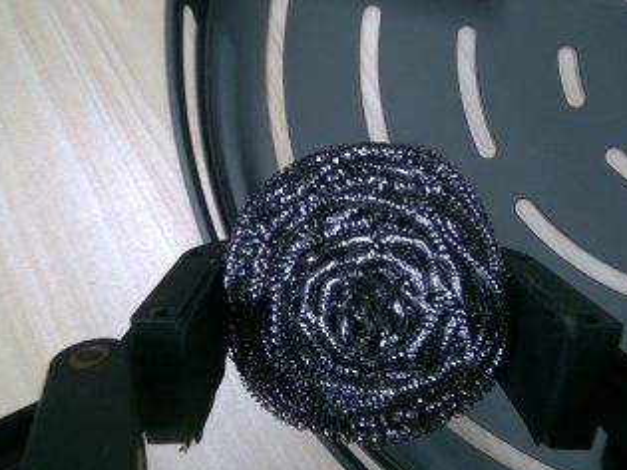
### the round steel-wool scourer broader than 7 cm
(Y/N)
N

